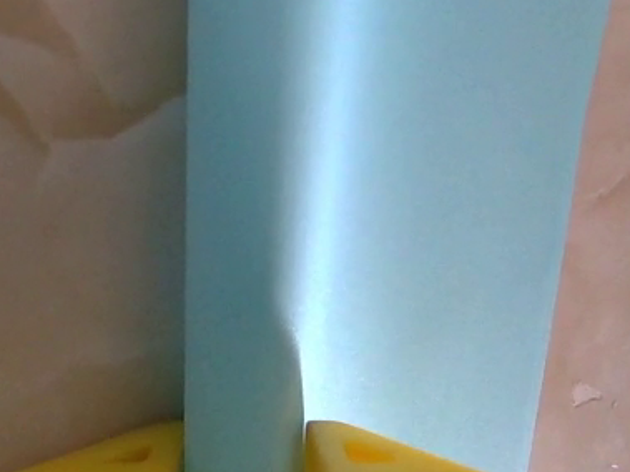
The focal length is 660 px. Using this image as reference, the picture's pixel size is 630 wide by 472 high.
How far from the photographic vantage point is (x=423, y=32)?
0.100m

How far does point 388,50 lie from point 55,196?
0.171 ft

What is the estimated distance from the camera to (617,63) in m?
0.137

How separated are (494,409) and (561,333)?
24 millimetres

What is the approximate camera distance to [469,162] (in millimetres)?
113

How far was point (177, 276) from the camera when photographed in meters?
0.087

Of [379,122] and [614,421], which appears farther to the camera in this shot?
[614,421]

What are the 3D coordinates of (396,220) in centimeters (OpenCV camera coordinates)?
(1.3, -0.3, 10.4)

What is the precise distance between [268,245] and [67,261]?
0.025 metres

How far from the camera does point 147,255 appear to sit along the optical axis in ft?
0.273

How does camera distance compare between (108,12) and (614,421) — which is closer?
(108,12)

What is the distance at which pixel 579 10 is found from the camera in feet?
0.407

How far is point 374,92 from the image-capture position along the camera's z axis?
97 millimetres

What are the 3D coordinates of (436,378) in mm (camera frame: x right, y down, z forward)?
(21, 25, 120)

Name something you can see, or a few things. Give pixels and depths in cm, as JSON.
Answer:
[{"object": "sheet", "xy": [386, 125], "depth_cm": 9.9}]

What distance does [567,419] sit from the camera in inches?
6.06

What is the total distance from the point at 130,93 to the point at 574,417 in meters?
0.127

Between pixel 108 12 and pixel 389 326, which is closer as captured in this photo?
pixel 108 12
